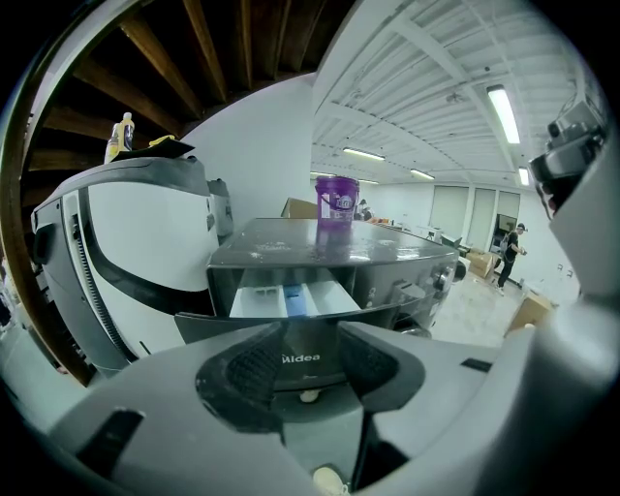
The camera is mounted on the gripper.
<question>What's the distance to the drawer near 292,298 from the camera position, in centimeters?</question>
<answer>21 centimeters</answer>
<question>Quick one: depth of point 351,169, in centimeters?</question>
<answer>524 centimeters</answer>
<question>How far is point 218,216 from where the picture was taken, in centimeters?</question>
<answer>98 centimeters</answer>
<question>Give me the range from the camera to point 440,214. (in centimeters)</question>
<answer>426 centimeters</answer>
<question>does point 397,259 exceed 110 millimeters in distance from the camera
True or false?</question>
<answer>true</answer>
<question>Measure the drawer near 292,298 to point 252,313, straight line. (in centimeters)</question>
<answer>6 centimeters</answer>
